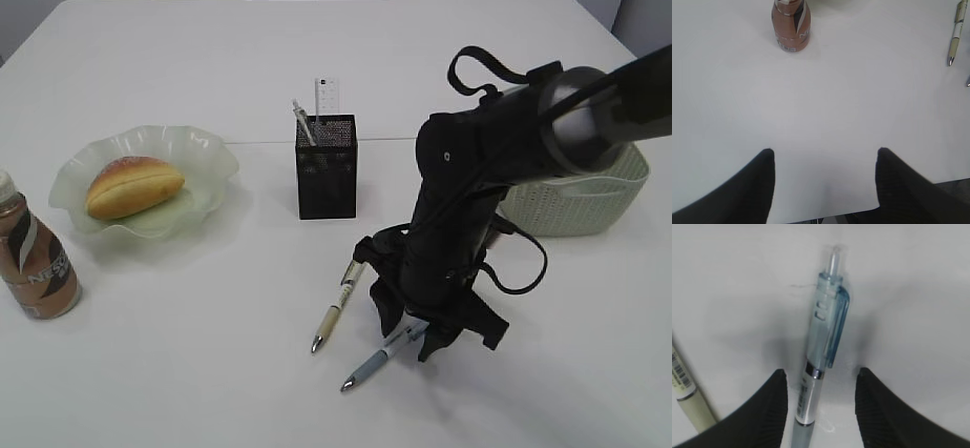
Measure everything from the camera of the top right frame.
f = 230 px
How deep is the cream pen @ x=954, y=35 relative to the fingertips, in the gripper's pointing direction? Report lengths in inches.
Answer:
Close to 13.7 inches.
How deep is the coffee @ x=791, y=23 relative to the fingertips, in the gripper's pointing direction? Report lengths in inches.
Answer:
Close to 9.0 inches.
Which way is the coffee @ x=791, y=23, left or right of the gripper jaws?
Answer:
Left, I think.
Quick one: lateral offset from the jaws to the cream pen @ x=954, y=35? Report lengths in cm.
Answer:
Best guess: 24.4 centimeters right.
